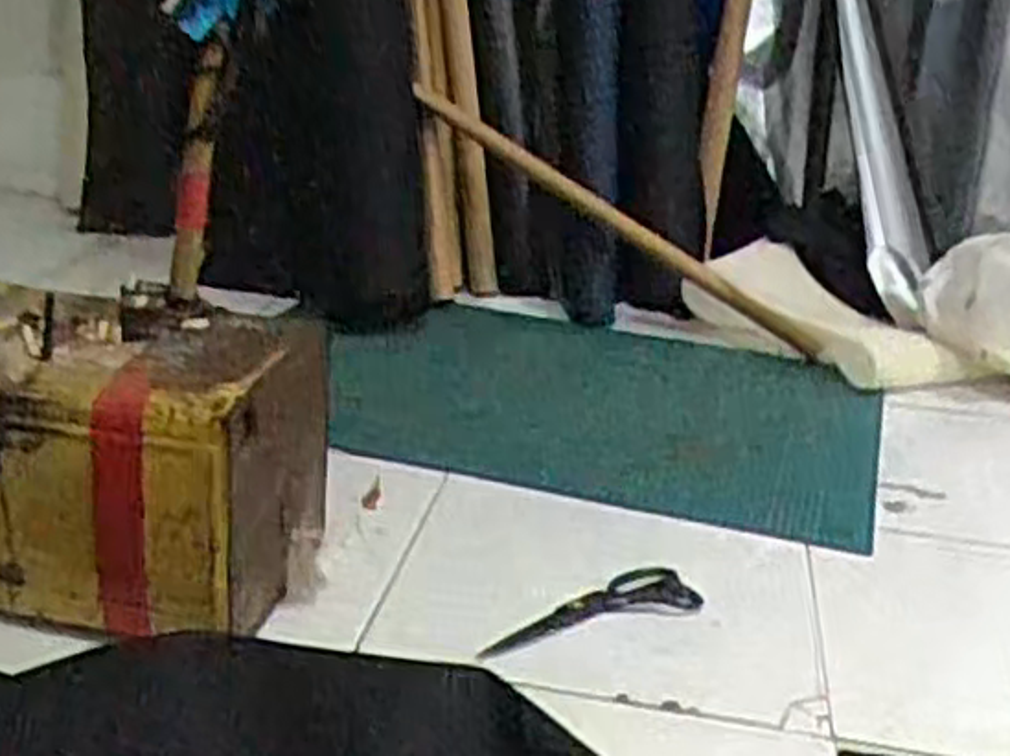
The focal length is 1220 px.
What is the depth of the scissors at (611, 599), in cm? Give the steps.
Opposite edges: (477, 654), (704, 603)
Real size across the view ≈ 21.2 cm
Apparent size = √((704 − 477)² + (654 − 603)²) = 233 px
Depth = focal length × real size ÷ apparent size = 1220 × 21.2 ÷ 233 = 111.0 cm
